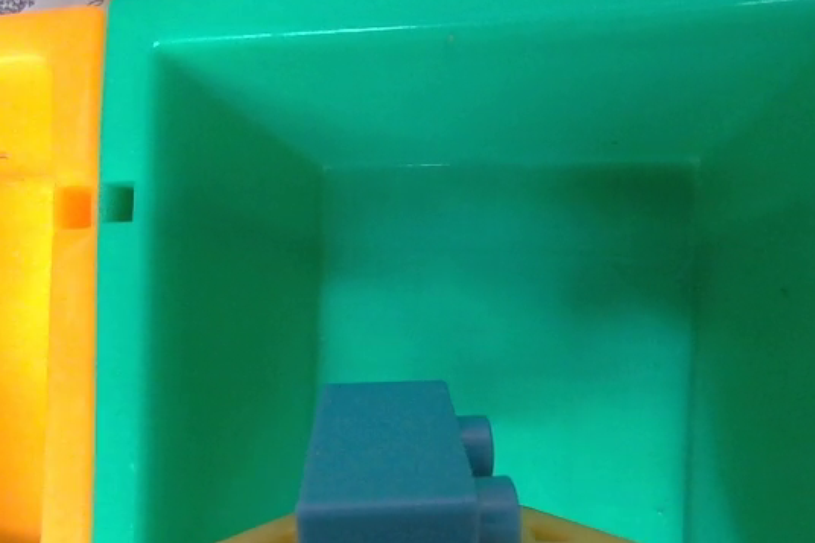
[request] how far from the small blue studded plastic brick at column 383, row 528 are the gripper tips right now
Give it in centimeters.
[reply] 3
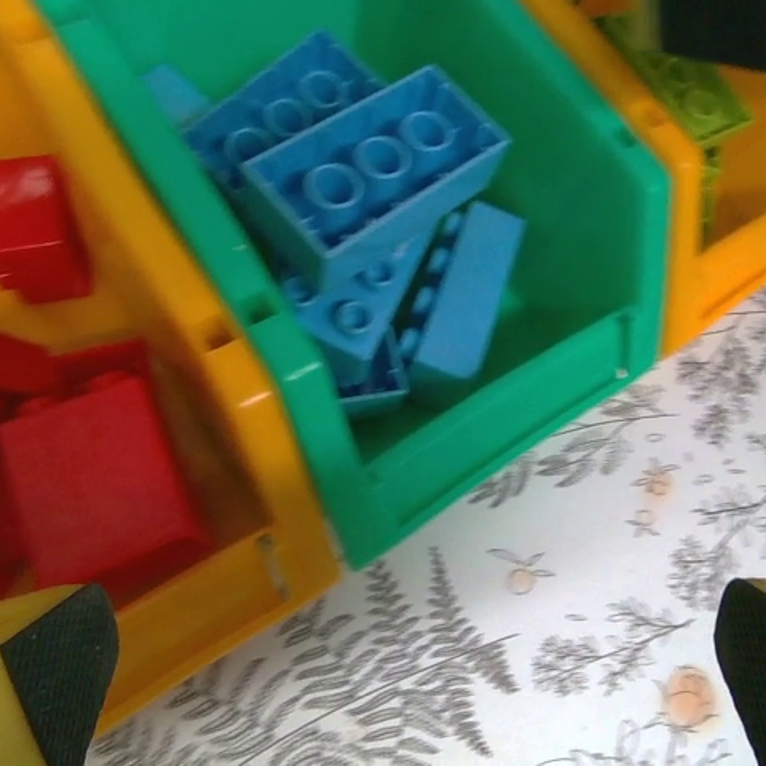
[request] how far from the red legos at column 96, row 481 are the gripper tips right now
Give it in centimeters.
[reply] 10
